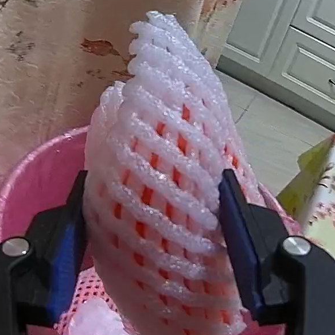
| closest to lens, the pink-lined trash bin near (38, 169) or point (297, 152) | pink-lined trash bin near (38, 169) |
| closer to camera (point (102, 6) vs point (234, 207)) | point (234, 207) |
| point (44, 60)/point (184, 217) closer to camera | point (184, 217) |
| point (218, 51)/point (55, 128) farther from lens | point (218, 51) |
